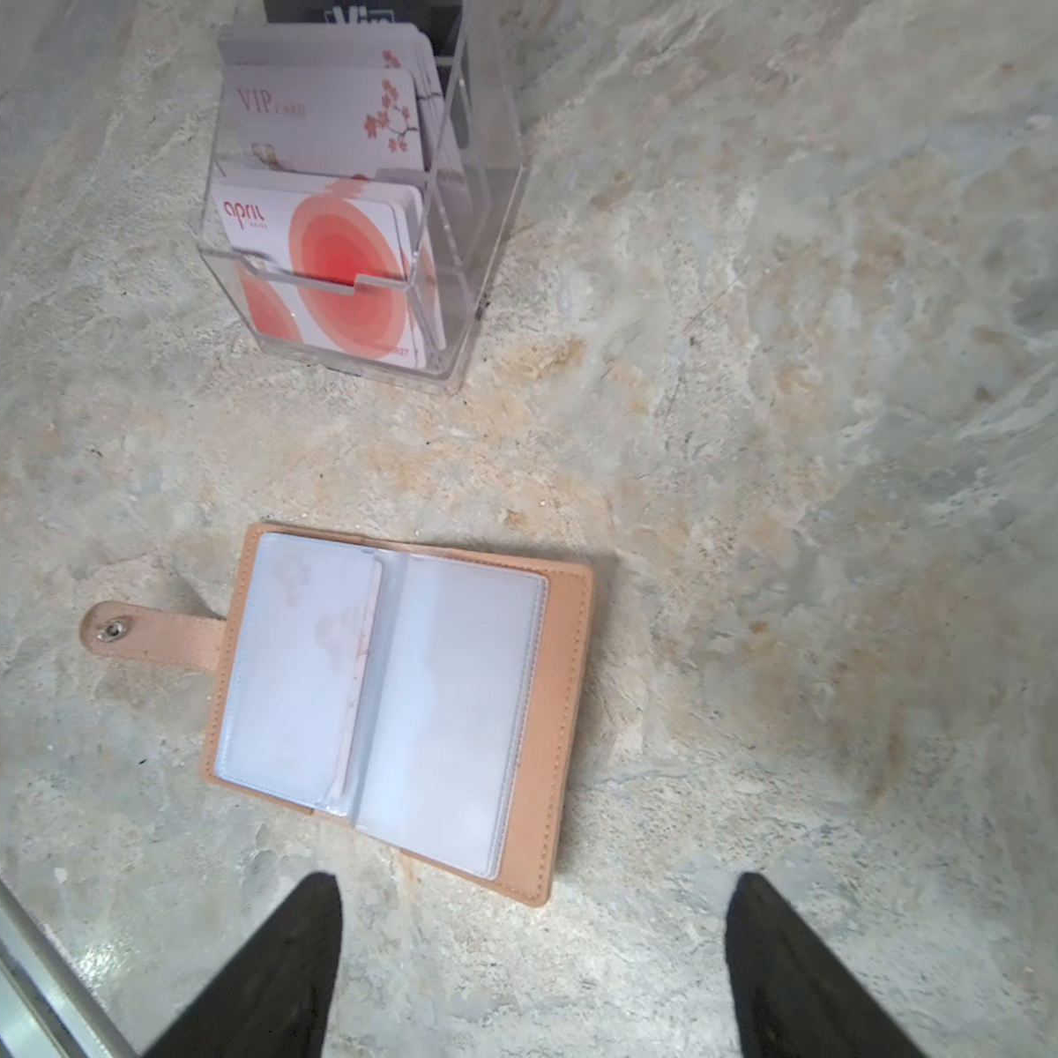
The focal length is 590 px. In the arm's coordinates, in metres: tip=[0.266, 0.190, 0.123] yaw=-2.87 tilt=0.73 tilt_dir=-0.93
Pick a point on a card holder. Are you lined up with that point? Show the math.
Card holder: at (401, 706)
Where the gripper would land if lowered straight down: (631, 792)
Error right in the picture ≈ -0.082 m
Error up in the picture ≈ 0.026 m
Picture right, in the arm's axes = (cos(yaw), sin(yaw)) = (cos(-2.87), sin(-2.87)) = (-0.963, -0.268)
Picture up, in the arm's axes = (-sin(yaw), cos(yaw)) = (0.268, -0.963)
Move = error right × picture right + error up × picture up = -0.082 × (-0.963, -0.268) + 0.026 × (0.268, -0.963) = (0.086, -0.003) m
Goal = tip + move = (0.266, 0.190) + (0.086, -0.003) = (0.352, 0.187) m
Distance to move = √(0.086² + (-0.003)²) = 0.086 m
Lined up (within 0.02 m)? 0.086 ≥ 0.02, so no
